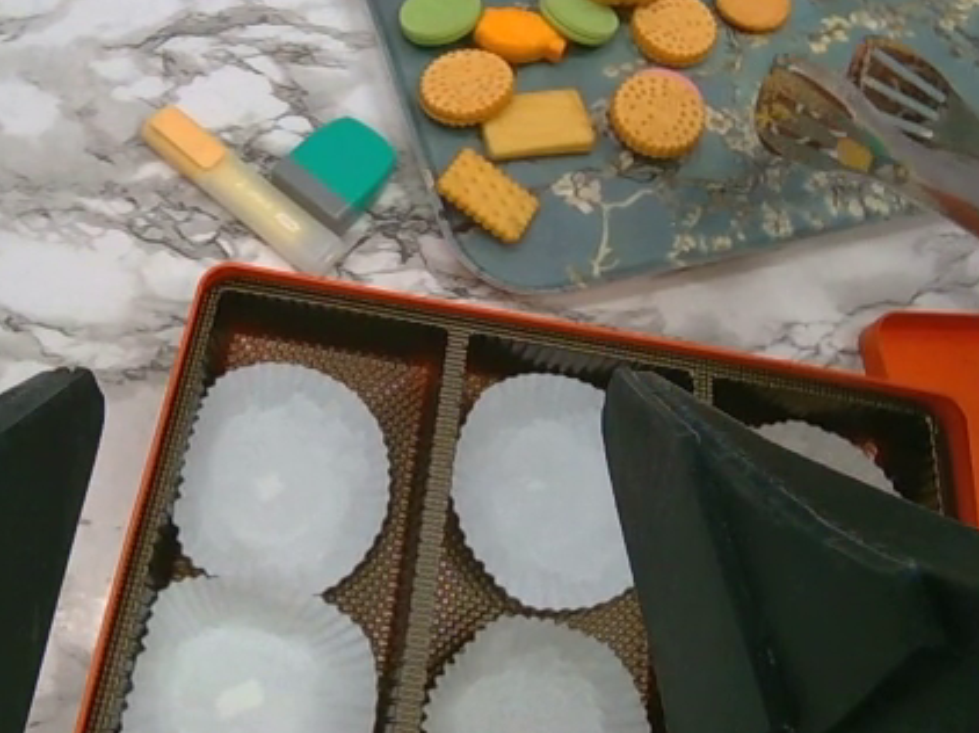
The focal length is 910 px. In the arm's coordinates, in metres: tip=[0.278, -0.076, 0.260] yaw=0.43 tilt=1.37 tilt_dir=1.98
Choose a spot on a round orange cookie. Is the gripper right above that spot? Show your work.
Round orange cookie: at (673, 28)
Where the gripper would land: (315, 604)
Offset right in the picture ≈ 0.184 m
Offset up in the picture ≈ 0.302 m
Picture right, in the arm's axes = (cos(yaw), sin(yaw)) = (cos(0.43), sin(0.43)) = (0.909, 0.417)
Picture up, in the arm's axes = (-sin(yaw), cos(yaw)) = (-0.417, 0.909)
Move = offset right · picture right + offset up · picture up = 0.184 · (0.909, 0.417) + 0.302 · (-0.417, 0.909) = (0.041, 0.351) m
Goal = tip + move = (0.278, -0.076) + (0.041, 0.351) = (0.319, 0.275) m
Distance to move = √(0.041² + 0.351²) = 0.353 m
Lined up (within 0.02 m)? 0.353 ≥ 0.02, so no
